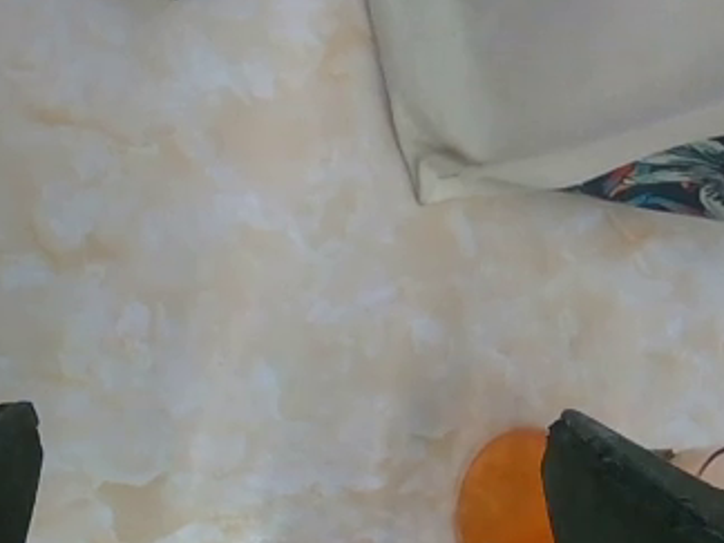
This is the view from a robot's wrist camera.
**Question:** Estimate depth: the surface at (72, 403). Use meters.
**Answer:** 0.344

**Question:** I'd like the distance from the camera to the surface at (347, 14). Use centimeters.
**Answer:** 44.7

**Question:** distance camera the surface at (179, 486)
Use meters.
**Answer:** 0.360

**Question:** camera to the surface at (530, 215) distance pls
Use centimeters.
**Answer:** 48.3

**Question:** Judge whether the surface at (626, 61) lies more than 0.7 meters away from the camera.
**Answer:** no

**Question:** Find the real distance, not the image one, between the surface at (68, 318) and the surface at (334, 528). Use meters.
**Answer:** 0.151

